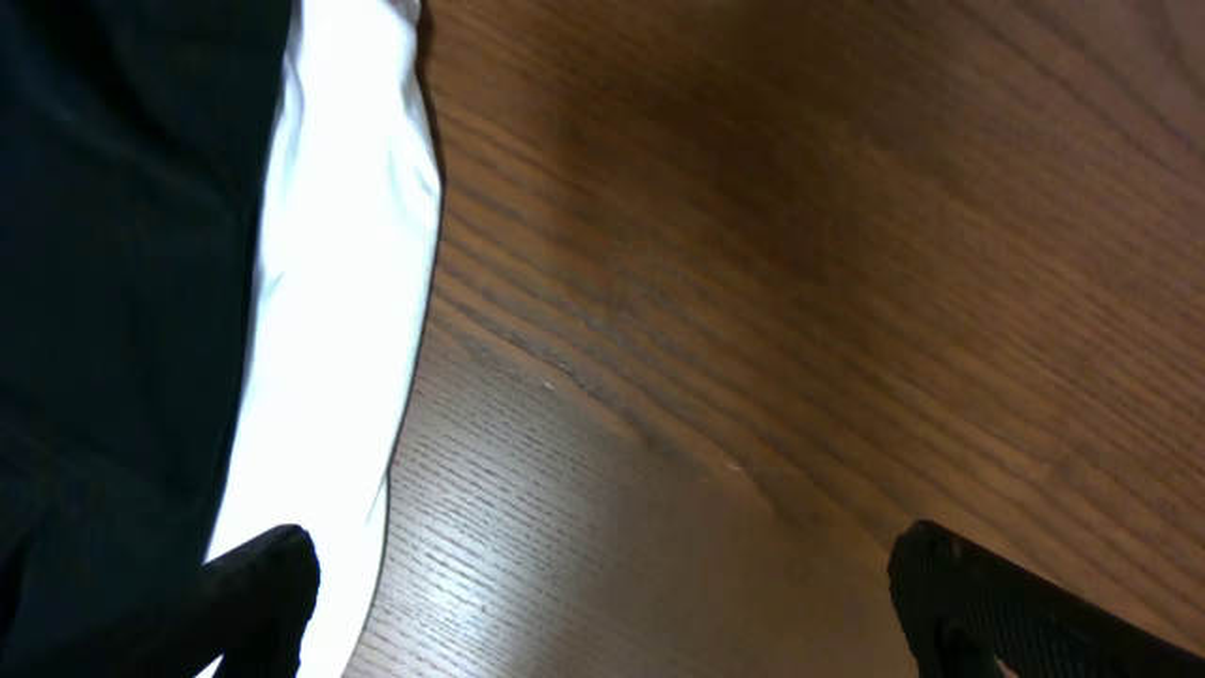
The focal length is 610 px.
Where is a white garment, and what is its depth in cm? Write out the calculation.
Location: (349, 226)
Opposite edges: (253, 322), (417, 347)
Apparent size = √((417 - 253)² + (347 - 322)²) = 166 px
True size ≈ 5.9 cm
Distance = focal length · true size / apparent size = 610 · 5.9 / 166 = 21.7 cm
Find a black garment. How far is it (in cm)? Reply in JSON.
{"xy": [140, 78], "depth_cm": 20.1}
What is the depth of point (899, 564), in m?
0.10
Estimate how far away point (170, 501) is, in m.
0.22
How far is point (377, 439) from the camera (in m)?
0.23
